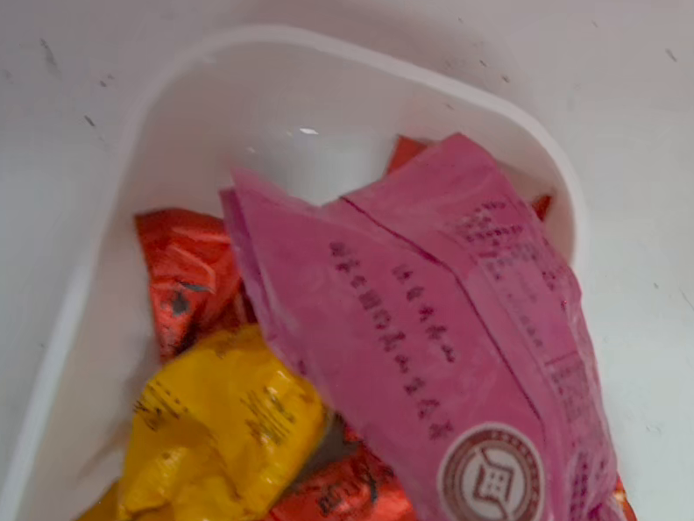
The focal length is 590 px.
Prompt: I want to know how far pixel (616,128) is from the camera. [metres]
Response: 0.269

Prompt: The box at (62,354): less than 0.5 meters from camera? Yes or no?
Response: yes

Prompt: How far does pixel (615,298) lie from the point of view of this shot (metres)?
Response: 0.262

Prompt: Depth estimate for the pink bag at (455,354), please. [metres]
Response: 0.083

